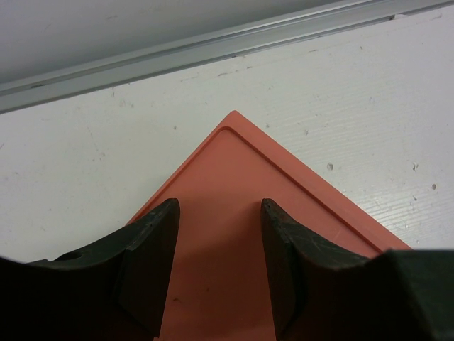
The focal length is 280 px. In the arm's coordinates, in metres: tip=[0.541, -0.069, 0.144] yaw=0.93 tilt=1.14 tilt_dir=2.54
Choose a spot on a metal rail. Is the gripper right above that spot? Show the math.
Metal rail: pixel (213, 42)
Where the gripper would land: (220, 207)
Offset right in the picture ≈ -0.027 m
Offset up in the picture ≈ 0.233 m
Picture right, in the arm's axes = (cos(yaw), sin(yaw)) = (cos(0.93), sin(0.93)) = (0.598, 0.802)
Picture up, in the arm's axes = (-sin(yaw), cos(yaw)) = (-0.802, 0.598)
Move = offset right × picture right + offset up × picture up = -0.027 × (0.598, 0.802) + 0.233 × (-0.802, 0.598) = (-0.203, 0.118) m
Target = tip + move = (0.541, -0.069) + (-0.203, 0.118) = (0.338, 0.049) m
Distance to move = √((-0.203)² + 0.118²) = 0.235 m
Lined up (within 0.02 m)? 0.235 ≥ 0.02, so no
